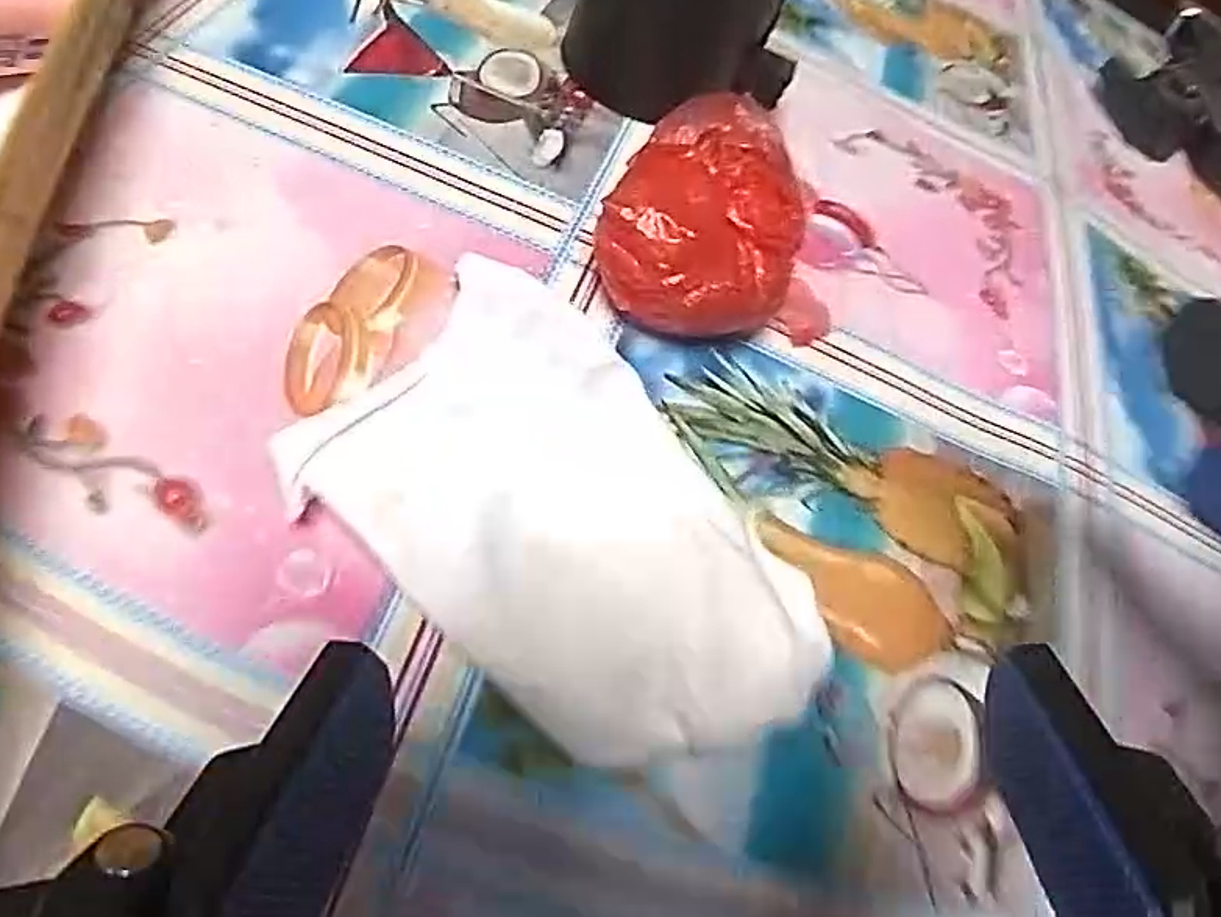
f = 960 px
Prompt: Is the white cloth at pixel column 511, row 474 over 3.5 centimetres across? (yes/no)
Response: yes

Prompt: Express, in the camera's frame, the shift needed to bring the red plastic bag at pixel column 701, row 219 to the location of the white cloth at pixel column 511, row 474: left/right, up/down, forward/back.
Response: left 3.6 centimetres; down 5.4 centimetres; back 3.7 centimetres

